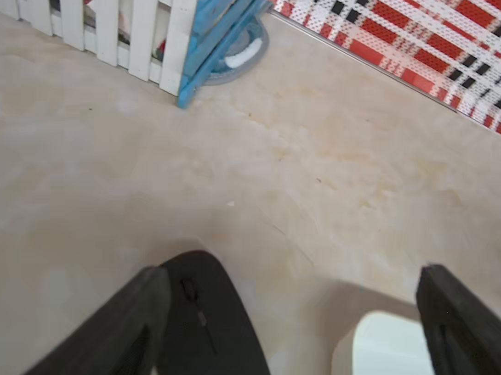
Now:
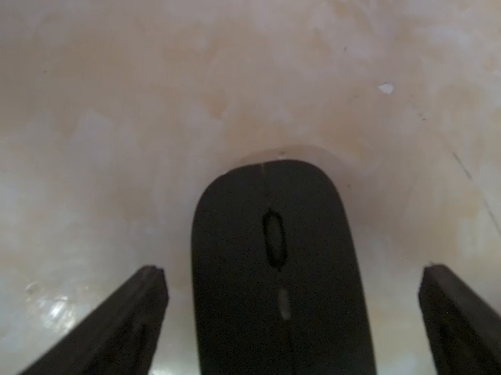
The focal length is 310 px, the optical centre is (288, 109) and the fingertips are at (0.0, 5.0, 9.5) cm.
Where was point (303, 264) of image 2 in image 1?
[208, 298]
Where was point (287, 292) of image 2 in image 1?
[202, 312]
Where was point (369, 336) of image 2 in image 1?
[257, 339]
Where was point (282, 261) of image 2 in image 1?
[195, 299]
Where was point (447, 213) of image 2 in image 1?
[279, 257]
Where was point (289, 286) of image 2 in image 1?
[203, 310]
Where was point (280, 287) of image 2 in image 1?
[197, 310]
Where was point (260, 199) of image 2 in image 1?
[178, 273]
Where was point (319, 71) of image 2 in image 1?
[193, 204]
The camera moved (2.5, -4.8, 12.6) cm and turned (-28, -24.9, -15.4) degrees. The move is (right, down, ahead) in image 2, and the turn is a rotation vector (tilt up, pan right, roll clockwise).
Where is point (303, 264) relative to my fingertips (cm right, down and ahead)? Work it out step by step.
In image 1: (208, 298)
Lens distortion: small
Without the rotation = (208, 298) rotated by (28, 24.9, 15.4) degrees = (327, 118)
Disparity in y = 118 - 264 = -146 px
Pixels from centre = 118 - 109 = 9 px
Depth = (focal length * move down - pixels from centre * move ahead) / disparity = (310 * (-4.8) - 9 * 12.6) / (-146) = (-1488 - 113.4) / (-146) = -1601.4 / (-146) = 11.0 cm
Right of the camera ≈ 0.6 cm
Down from the camera ≈ 5.1 cm
From the fingertips = (right, down, depth) - fingertips = (0.6, 5.1, 11.0) - (0.0, 5.0, 9.5) = (0.6, 0.1, 1.5) cm
Between the fingers? maybe
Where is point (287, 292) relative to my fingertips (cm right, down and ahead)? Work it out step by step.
In image 1: (202, 312)
Lens distortion: small
Without the rotation = (202, 312) rotated by (28, 24.9, 15.4) degrees = (320, 126)
Disparity in y = 126 - 292 = -166 px
Pixels from centre = 126 - 109 = 17 px
Depth = (focal length * move down - pixels from centre * move ahead) / disparity = (310 * (-4.8) - 17 * 12.6) / (-166) = (-1488 - 214.2) / (-166) = -1702.2 / (-166) = 10.3 cm
Right of the camera ≈ 0.0 cm
Down from the camera ≈ 5.7 cm
From the fingertips = (right, down, depth) - fingertips = (0.0, 5.7, 10.3) - (0.0, 5.0, 9.5) = (0.0, 0.7, 0.8) cm
Between the fingers? yes
